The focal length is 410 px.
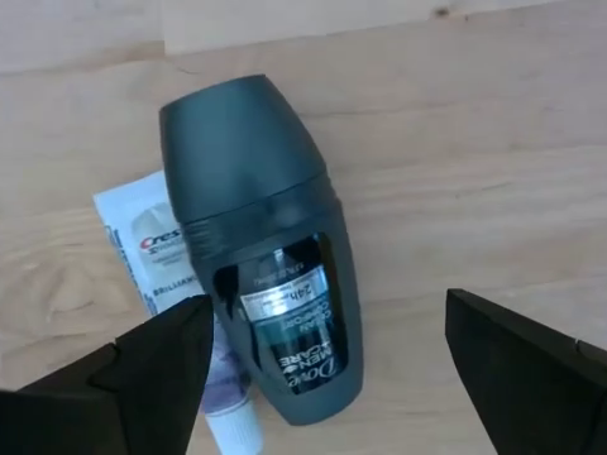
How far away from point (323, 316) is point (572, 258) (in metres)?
0.09

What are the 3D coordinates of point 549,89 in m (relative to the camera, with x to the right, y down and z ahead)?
(0.081, -0.046, 0.137)

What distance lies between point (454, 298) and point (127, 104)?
121 millimetres

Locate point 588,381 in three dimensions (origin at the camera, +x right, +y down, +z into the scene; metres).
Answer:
(0.043, 0.023, 0.062)

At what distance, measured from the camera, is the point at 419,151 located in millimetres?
141

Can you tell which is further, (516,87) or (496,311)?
(516,87)

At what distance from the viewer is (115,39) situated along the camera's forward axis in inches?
5.37

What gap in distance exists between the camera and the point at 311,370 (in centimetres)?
12.6

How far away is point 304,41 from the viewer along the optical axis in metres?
0.14

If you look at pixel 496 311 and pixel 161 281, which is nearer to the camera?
pixel 496 311

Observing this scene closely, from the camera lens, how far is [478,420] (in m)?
0.15

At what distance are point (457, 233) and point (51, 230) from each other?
0.479 feet

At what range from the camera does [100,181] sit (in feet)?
0.47

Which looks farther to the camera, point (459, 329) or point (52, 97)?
point (52, 97)

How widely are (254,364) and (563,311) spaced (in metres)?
0.11

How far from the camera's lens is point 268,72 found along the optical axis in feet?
0.45

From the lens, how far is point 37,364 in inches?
6.05

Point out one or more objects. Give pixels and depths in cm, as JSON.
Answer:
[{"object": "tube", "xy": [166, 273], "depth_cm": 13.8}, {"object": "dark bottle", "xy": [259, 240], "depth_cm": 11.1}]
